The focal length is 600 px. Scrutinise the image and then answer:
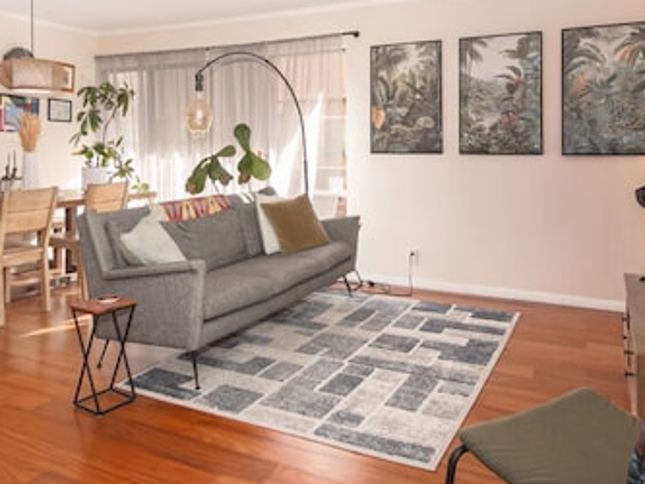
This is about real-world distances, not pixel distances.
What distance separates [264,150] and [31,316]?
2.48 meters

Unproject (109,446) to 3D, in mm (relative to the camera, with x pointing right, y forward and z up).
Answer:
(-887, 2560, -834)

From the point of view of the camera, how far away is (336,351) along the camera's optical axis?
368 centimetres

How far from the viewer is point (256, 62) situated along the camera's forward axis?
18.6ft

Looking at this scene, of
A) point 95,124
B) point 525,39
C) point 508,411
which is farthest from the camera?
point 95,124

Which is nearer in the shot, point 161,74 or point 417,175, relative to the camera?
point 417,175

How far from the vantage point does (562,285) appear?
4.77m

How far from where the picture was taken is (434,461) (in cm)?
248

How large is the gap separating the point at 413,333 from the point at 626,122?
2.23m

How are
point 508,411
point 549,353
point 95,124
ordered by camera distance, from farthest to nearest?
1. point 95,124
2. point 549,353
3. point 508,411

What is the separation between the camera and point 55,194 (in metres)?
4.34

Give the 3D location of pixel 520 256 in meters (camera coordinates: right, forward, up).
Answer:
(1.57, 4.88, -0.09)

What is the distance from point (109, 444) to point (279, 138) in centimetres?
360

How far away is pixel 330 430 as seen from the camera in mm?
2709

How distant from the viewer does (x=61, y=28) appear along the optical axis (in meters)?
6.07

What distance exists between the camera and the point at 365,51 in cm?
521

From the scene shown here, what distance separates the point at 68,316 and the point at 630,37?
4.58m

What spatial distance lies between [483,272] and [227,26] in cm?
342

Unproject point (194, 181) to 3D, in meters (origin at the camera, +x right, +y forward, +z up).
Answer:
(-1.06, 4.88, 0.52)

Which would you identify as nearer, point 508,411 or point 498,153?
point 508,411

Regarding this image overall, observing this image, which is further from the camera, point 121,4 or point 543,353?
point 121,4

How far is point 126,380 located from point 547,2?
158 inches

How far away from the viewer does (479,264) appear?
5.02 meters
